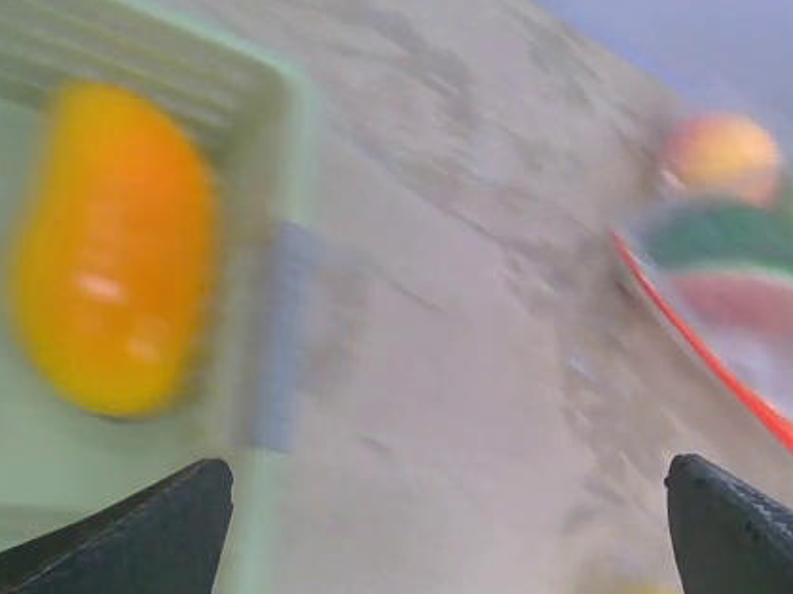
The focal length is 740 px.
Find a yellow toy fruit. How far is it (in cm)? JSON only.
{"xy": [112, 257], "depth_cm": 24.4}
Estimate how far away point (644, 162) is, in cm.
51.9
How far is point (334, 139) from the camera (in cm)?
37.4
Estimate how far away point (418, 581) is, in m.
0.347
